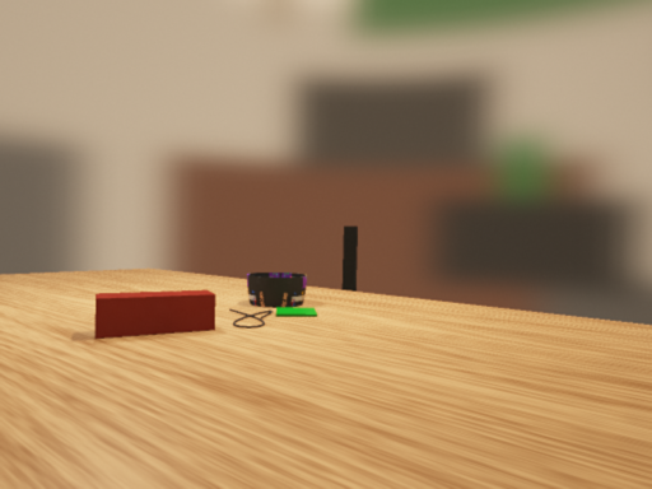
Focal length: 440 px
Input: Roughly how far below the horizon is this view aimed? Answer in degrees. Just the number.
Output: 1
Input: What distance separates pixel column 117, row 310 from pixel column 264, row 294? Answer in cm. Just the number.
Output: 25.4
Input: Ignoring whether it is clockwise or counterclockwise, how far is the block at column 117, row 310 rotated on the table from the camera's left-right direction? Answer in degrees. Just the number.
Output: 27
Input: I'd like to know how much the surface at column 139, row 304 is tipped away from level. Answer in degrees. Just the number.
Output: 90
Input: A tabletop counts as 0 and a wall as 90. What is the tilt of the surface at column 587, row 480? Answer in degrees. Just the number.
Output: 0
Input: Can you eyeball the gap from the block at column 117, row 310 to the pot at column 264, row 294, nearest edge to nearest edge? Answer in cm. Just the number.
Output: 14.2
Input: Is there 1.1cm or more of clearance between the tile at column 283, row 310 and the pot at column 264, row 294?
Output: Yes
